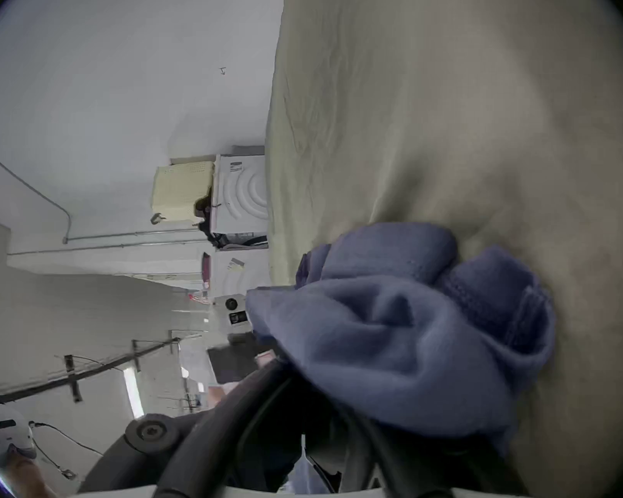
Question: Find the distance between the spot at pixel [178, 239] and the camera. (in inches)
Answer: 76.5 in.

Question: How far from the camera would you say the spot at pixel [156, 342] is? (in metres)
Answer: 3.025 m.

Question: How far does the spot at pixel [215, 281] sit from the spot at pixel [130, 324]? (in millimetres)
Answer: 3525 mm.

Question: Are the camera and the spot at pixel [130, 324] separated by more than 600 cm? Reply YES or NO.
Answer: NO.

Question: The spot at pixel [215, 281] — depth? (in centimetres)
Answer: 111.0 cm.

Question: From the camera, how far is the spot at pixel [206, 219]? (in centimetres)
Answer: 122.0 cm.

